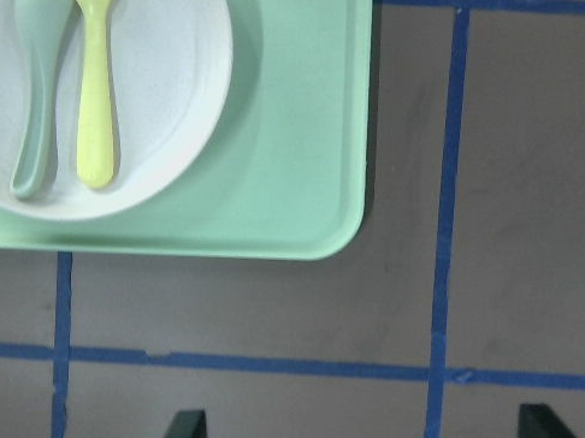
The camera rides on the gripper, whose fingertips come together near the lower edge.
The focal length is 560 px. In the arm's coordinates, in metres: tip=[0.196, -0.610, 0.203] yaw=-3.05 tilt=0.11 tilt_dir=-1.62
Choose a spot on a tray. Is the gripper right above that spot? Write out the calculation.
Tray: pixel (273, 188)
Where the gripper would land: (335, 315)
Error right in the image ≈ -0.037 m
Error up in the image ≈ 0.082 m
Image right, in the arm's axes = (cos(yaw), sin(yaw)) = (cos(-3.05), sin(-3.05)) = (-0.996, -0.091)
Image up, in the arm's axes = (-sin(yaw), cos(yaw)) = (0.091, -0.996)
Move = error right * image right + error up * image up = -0.037 * (-0.996, -0.091) + 0.082 * (0.091, -0.996) = (0.044, -0.078) m
New position = tip + move = (0.196, -0.610) + (0.044, -0.078) = (0.240, -0.688) m
Distance to move = sqrt(0.044^2 + (-0.078)^2) = 0.090 m
Lined up (within 0.02 m)? 0.090 >= 0.02, so no
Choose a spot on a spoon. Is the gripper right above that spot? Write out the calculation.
Spoon: pixel (43, 5)
Where the gripper would land: (335, 315)
Error right in the image ≈ -0.168 m
Error up in the image ≈ 0.192 m
Image right, in the arm's axes = (cos(yaw), sin(yaw)) = (cos(-3.05), sin(-3.05)) = (-0.996, -0.091)
Image up, in the arm's axes = (-sin(yaw), cos(yaw)) = (0.091, -0.996)
Move = error right * image right + error up * image up = -0.168 * (-0.996, -0.091) + 0.192 * (0.091, -0.996) = (0.185, -0.176) m
New position = tip + move = (0.196, -0.610) + (0.185, -0.176) = (0.381, -0.786) m
Distance to move = sqrt(0.185^2 + (-0.176)^2) = 0.255 m
Lined up (within 0.02 m)? 0.255 >= 0.02, so no
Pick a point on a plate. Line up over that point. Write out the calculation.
Plate: pixel (169, 17)
Where the gripper would land: (335, 315)
Error right in the image ≈ -0.097 m
Error up in the image ≈ 0.188 m
Image right, in the arm's axes = (cos(yaw), sin(yaw)) = (cos(-3.05), sin(-3.05)) = (-0.996, -0.091)
Image up, in the arm's axes = (-sin(yaw), cos(yaw)) = (0.091, -0.996)
Move = error right * image right + error up * image up = -0.097 * (-0.996, -0.091) + 0.188 * (0.091, -0.996) = (0.114, -0.178) m
New position = tip + move = (0.196, -0.610) + (0.114, -0.178) = (0.310, -0.788) m
Distance to move = sqrt(0.114^2 + (-0.178)^2) = 0.211 m
Lined up before moving (within 0.02 m)? 0.211 >= 0.02, so no
